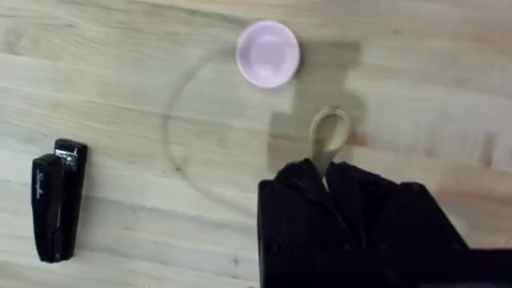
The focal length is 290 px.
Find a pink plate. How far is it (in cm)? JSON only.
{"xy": [267, 46], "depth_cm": 36.2}
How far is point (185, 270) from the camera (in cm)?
44.3
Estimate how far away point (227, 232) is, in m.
0.43
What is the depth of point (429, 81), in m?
0.37
